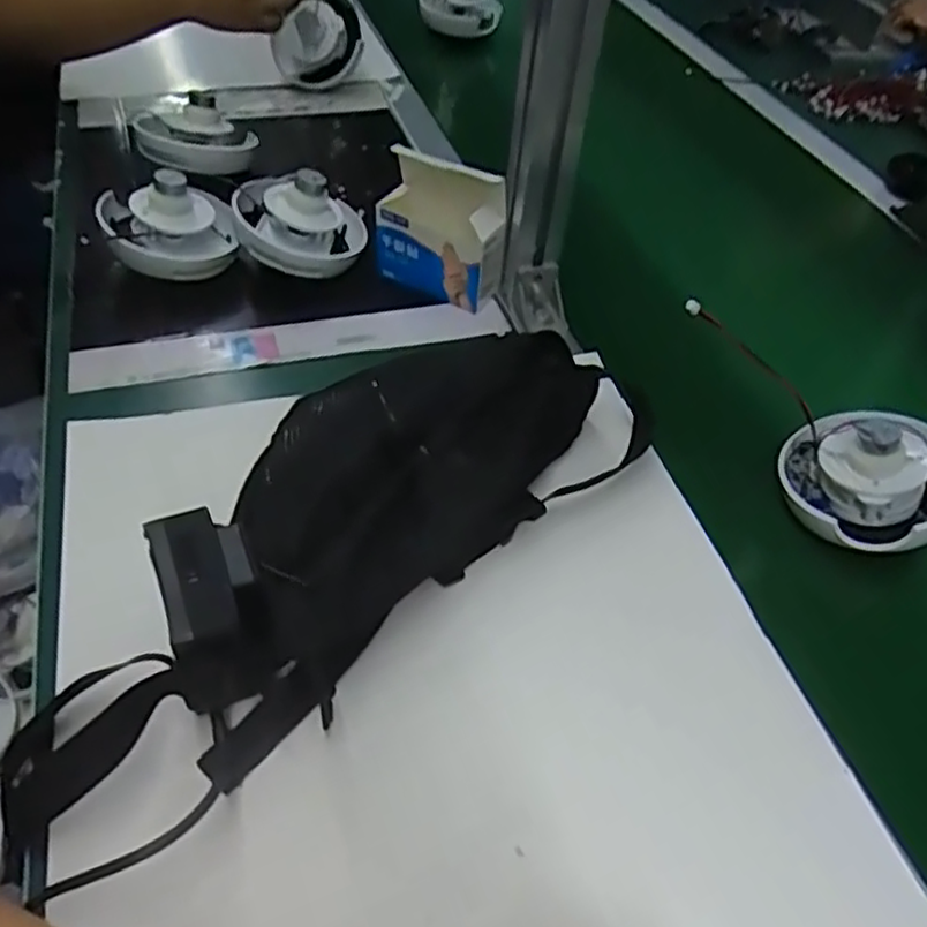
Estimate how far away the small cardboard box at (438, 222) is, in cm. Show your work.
Edge pixels: (437, 158), (438, 300)
Real size: about 11.2 cm
Size in pixels = sqrt((438 - 437)^2 + (300 - 158)^2) = 142 px
Focal length: about 800 px
Depth = focal length * real size / size in pixels = 800 * 11.2 / 142 = 63.1 cm
